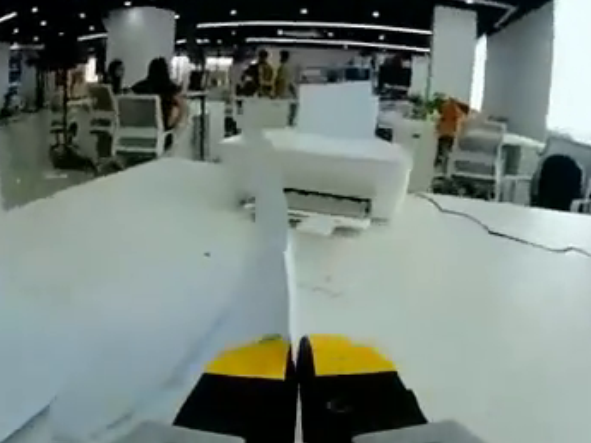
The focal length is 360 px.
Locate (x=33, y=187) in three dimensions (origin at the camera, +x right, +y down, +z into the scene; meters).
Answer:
(-2.738, -0.263, 3.056)

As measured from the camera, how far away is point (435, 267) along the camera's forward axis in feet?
1.951

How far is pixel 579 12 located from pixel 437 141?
231.5cm

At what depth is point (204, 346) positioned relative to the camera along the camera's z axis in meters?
0.384

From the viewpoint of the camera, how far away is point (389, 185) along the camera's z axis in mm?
743

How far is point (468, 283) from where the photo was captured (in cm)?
54.2

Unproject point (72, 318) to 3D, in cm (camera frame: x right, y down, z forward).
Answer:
(-27.6, 13.1, 38.1)

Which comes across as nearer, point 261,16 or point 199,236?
point 199,236

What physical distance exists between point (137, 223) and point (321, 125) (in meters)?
0.577

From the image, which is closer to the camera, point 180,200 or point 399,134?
point 180,200

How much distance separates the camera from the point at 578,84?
270.0 cm

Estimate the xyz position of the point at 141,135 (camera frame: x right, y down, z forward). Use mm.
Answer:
(-1337, -711, 2864)

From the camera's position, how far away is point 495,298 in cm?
49.6

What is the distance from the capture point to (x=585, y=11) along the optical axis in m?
2.341

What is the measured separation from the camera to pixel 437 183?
3176 millimetres

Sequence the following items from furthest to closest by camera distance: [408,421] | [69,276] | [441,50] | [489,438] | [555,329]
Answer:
[441,50]
[69,276]
[555,329]
[489,438]
[408,421]

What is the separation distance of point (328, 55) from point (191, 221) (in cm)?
526.7

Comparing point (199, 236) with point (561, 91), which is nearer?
point (199, 236)

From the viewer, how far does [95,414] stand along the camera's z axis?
10.30 inches

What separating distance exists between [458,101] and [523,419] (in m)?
2.918

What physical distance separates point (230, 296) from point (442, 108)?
292.7 cm

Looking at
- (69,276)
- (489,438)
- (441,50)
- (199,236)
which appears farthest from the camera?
(441,50)

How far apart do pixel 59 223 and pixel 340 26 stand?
5463mm
